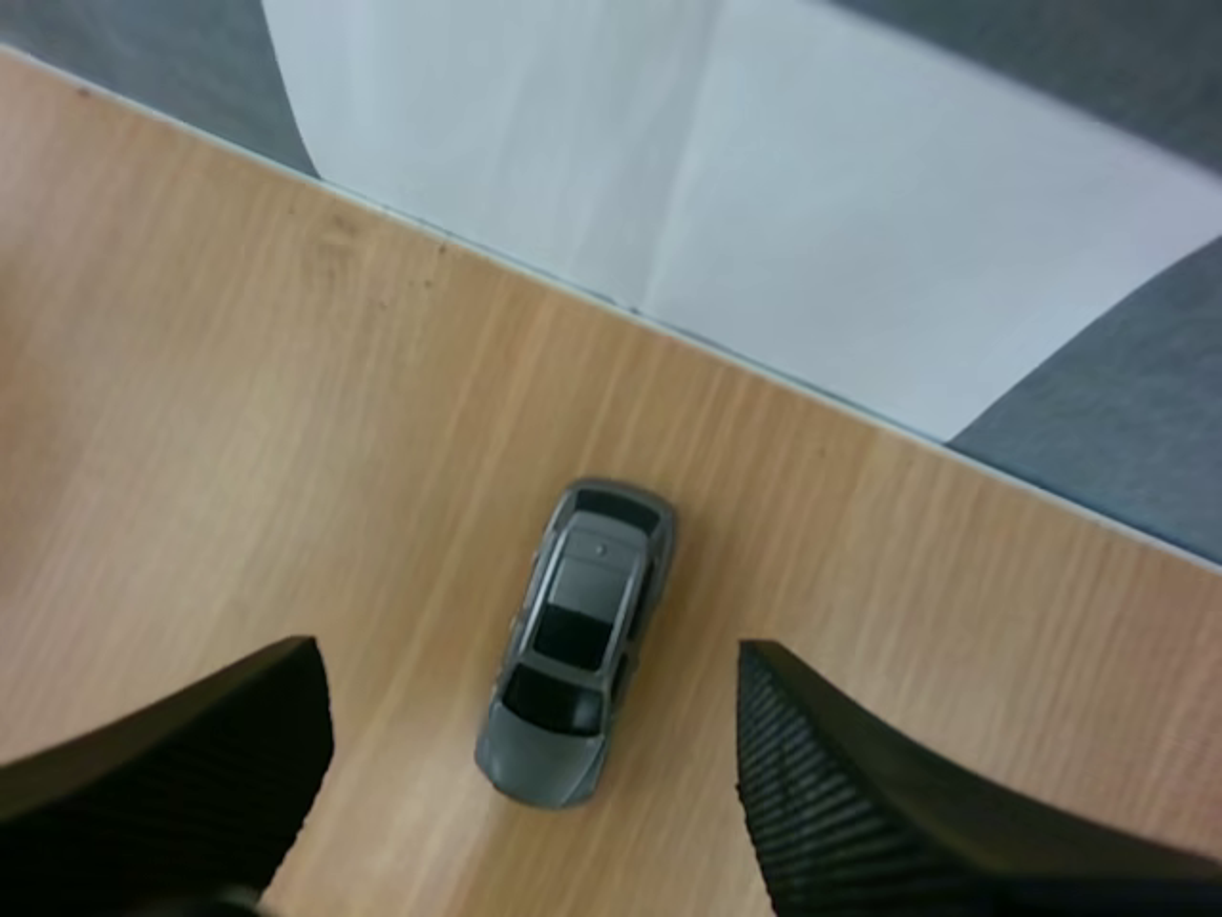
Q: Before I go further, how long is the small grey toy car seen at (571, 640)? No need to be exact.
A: Around 7 cm long.
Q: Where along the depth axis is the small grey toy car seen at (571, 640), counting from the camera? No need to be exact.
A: I'd say 14 cm.
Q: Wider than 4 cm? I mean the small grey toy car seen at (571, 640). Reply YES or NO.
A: NO.
